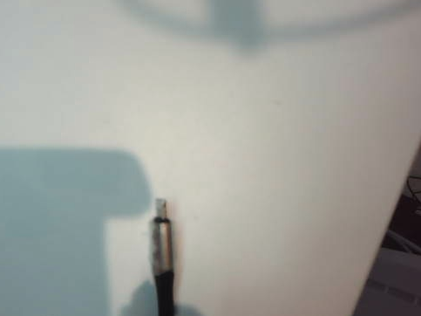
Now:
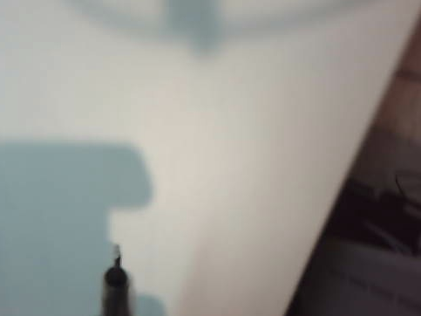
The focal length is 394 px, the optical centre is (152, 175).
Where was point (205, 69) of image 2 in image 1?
[248, 70]
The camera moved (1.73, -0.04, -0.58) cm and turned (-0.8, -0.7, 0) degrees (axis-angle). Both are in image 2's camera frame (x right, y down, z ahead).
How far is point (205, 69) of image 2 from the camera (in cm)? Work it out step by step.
In image 1: (248, 70)
Lens distortion: small
With the camera's turn undone = (248, 70) rotated by (0.8, 0.7, 0) degrees = (253, 64)
Shift in x = 253 - 205 = 48 px
Pixels from centre = 253 - 152 = 101 px
Depth = (focal length * move right - pixels from centre * move ahead) / shift = (394 * 1.73 - 101 * (-0.58)) / 48 = (681.62 - (-58.58)) / 48 = 740.2 / 48 = 15.4 cm
